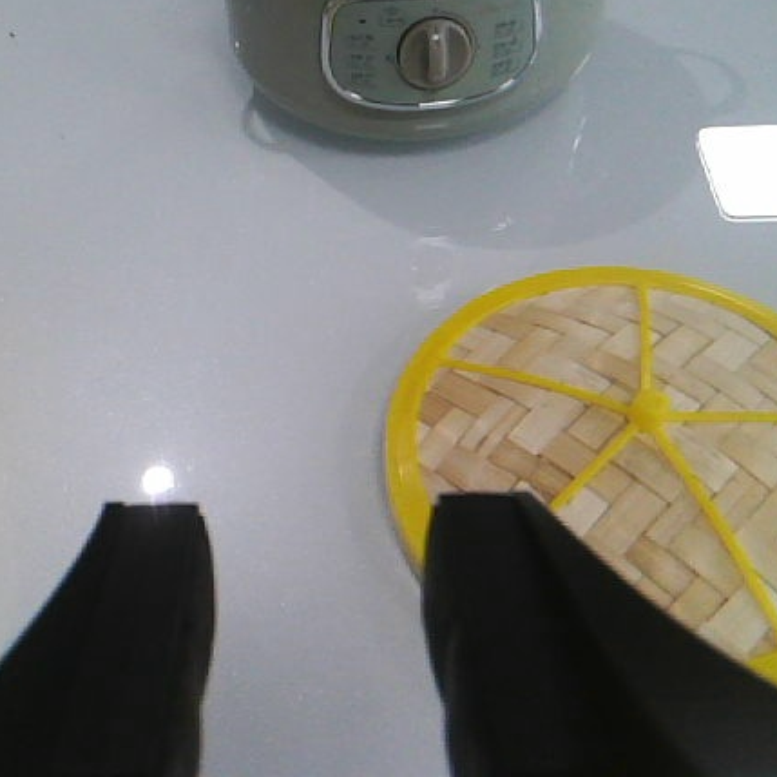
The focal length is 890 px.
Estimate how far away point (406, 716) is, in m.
0.35
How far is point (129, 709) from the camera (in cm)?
7.1
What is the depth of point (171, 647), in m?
0.08
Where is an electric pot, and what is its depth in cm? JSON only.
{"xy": [393, 24], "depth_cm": 47.9}
